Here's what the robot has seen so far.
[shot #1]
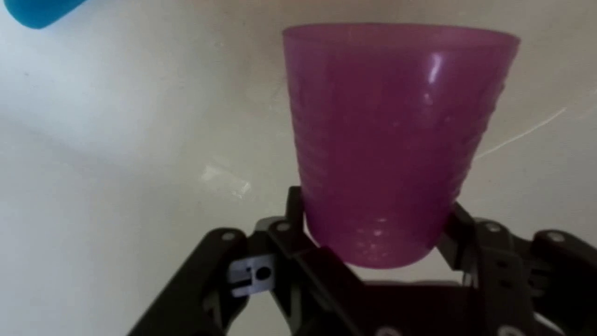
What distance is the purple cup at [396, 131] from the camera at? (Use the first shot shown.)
9.3 centimetres
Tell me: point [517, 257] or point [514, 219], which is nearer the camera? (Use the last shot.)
point [517, 257]
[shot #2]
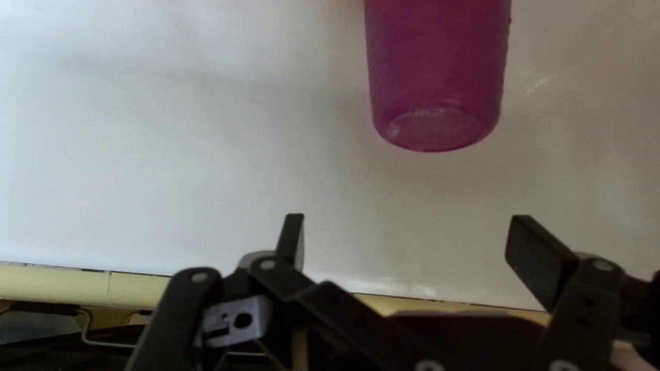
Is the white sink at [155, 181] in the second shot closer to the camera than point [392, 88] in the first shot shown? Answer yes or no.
no
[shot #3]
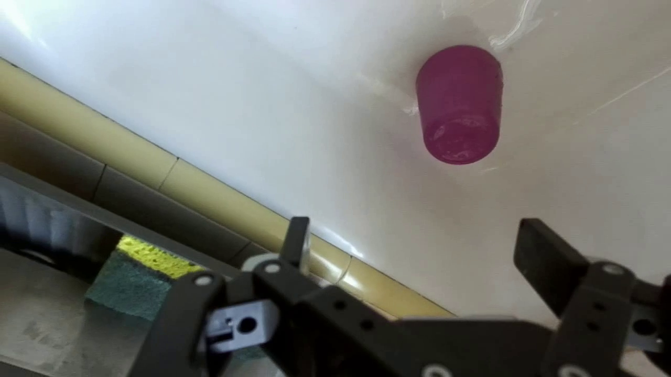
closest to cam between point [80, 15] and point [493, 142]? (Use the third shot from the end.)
point [80, 15]
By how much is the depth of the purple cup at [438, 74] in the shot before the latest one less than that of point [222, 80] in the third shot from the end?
5.3 centimetres
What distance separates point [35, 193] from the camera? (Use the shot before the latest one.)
22.3 centimetres
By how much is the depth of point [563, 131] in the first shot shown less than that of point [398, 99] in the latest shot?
16.8 centimetres
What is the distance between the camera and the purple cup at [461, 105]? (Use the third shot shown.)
28.8 centimetres
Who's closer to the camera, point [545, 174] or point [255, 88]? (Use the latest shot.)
point [255, 88]
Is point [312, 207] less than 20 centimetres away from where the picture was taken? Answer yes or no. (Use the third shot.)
no
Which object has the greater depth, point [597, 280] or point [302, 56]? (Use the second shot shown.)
point [302, 56]
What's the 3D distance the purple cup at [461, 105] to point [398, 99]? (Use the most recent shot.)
9.4 centimetres
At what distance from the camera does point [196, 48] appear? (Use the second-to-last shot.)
24.4 centimetres
